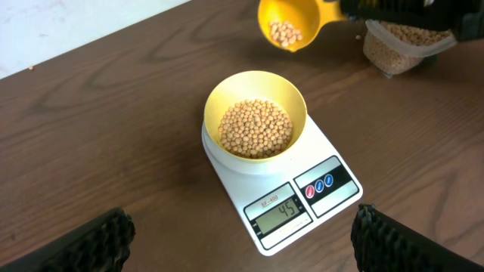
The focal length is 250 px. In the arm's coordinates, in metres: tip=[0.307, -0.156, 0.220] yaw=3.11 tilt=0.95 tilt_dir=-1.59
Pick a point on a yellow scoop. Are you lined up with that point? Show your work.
Yellow scoop: at (308, 13)
Spot straight below the gripper: (246, 254)
Offset right in the image ≈ 0.061 m
Offset up in the image ≈ 0.199 m
Image right, in the arm's axes = (cos(yaw), sin(yaw)) = (cos(3.11), sin(3.11)) = (-1.000, 0.032)
Image up, in the arm's axes = (-sin(yaw), cos(yaw)) = (-0.032, -1.000)
Move = offset right × image right + offset up × image up = 0.061 × (-1.000, 0.032) + 0.199 × (-0.032, -1.000) = (-0.067, -0.197) m
Target = tip + move = (0.307, -0.156) + (-0.067, -0.197) = (0.240, -0.353) m
Distance to move = √((-0.067)² + (-0.197)²) = 0.208 m
Lined up (within 0.02 m)? 0.208 ≥ 0.02, so no
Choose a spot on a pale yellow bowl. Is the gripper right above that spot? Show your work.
Pale yellow bowl: at (251, 84)
Spot straight below the gripper: (246, 254)
Offset right in the image ≈ 0.007 m
Offset up in the image ≈ 0.197 m
Image right, in the arm's axes = (cos(yaw), sin(yaw)) = (cos(3.11), sin(3.11)) = (-1.000, 0.032)
Image up, in the arm's axes = (-sin(yaw), cos(yaw)) = (-0.032, -1.000)
Move = offset right × image right + offset up × image up = 0.007 × (-1.000, 0.032) + 0.197 × (-0.032, -1.000) = (-0.013, -0.197) m
Target = tip + move = (0.307, -0.156) + (-0.013, -0.197) = (0.294, -0.353) m
Distance to move = √((-0.013)² + (-0.197)²) = 0.197 m
Lined up (within 0.02 m)? 0.197 ≥ 0.02, so no
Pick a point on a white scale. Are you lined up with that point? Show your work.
White scale: at (290, 192)
Spot straight below the gripper: (246, 254)
Offset right in the image ≈ 0.054 m
Offset up in the image ≈ 0.070 m
Image right, in the arm's axes = (cos(yaw), sin(yaw)) = (cos(3.11), sin(3.11)) = (-1.000, 0.032)
Image up, in the arm's axes = (-sin(yaw), cos(yaw)) = (-0.032, -1.000)
Move = offset right × image right + offset up × image up = 0.054 × (-1.000, 0.032) + 0.070 × (-0.032, -1.000) = (-0.056, -0.068) m
Target = tip + move = (0.307, -0.156) + (-0.056, -0.068) = (0.251, -0.224) m
Distance to move = √((-0.056)² + (-0.068)²) = 0.088 m
Lined up (within 0.02 m)? 0.088 ≥ 0.02, so no
